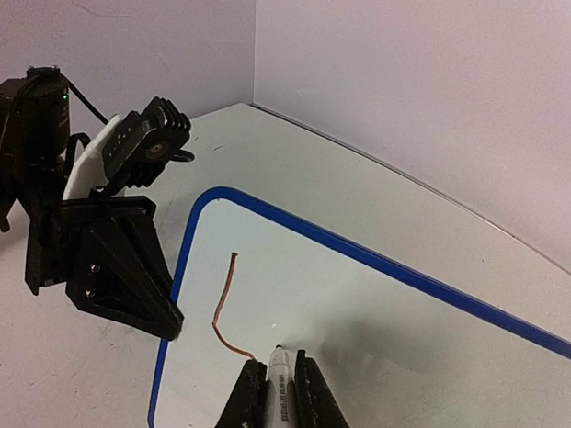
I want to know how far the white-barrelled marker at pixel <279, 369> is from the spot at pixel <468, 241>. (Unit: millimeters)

439 millimetres

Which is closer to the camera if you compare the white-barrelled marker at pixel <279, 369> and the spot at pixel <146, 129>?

the white-barrelled marker at pixel <279, 369>

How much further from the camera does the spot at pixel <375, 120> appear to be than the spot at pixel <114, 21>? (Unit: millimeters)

149 millimetres

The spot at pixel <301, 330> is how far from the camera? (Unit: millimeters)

133 millimetres

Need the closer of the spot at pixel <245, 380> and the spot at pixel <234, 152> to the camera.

the spot at pixel <245, 380>

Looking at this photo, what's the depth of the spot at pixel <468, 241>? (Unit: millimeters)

429 millimetres

